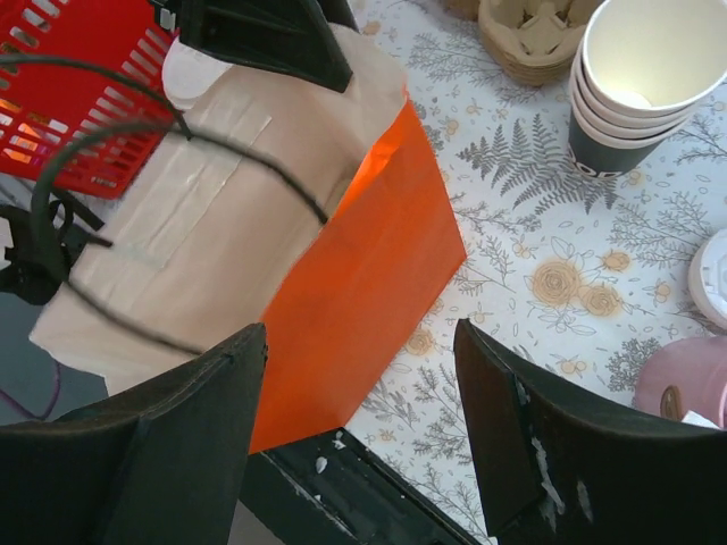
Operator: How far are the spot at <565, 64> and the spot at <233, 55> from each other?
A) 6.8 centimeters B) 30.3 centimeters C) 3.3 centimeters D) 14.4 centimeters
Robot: B
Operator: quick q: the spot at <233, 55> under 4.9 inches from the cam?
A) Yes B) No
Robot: B
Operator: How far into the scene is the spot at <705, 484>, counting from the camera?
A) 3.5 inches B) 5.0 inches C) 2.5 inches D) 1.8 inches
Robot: D
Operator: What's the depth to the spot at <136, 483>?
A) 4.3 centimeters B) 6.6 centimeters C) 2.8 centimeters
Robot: B
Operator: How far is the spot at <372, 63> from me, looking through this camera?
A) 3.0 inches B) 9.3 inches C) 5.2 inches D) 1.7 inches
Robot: B
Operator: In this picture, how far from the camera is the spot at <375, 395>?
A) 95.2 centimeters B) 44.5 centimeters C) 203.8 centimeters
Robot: B
